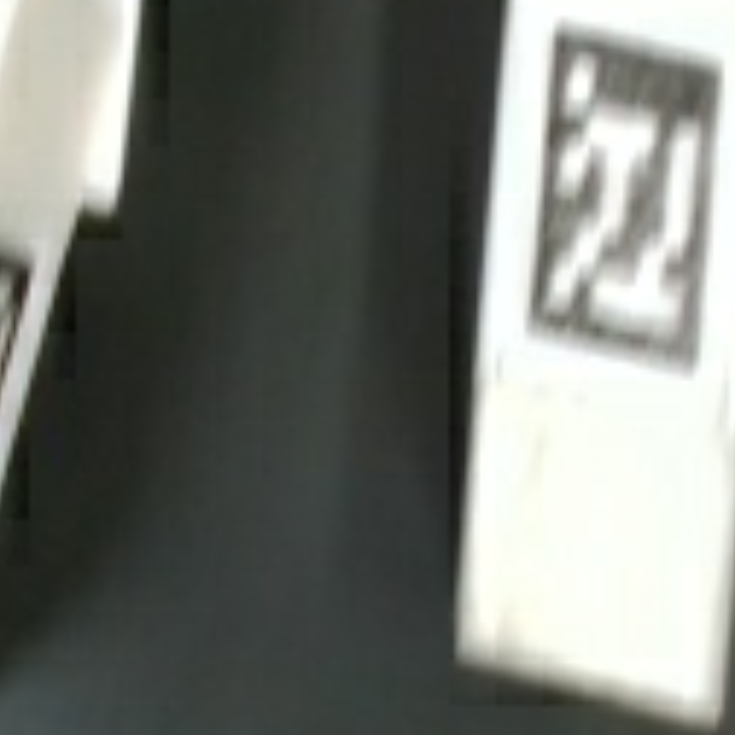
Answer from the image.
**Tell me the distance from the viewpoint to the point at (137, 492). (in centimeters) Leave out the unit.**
14

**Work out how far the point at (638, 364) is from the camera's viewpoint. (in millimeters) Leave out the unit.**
105

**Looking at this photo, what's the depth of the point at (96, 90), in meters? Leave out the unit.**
0.13

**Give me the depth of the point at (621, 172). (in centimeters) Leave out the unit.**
11

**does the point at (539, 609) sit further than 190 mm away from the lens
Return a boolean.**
false

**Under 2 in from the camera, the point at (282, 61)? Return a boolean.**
false

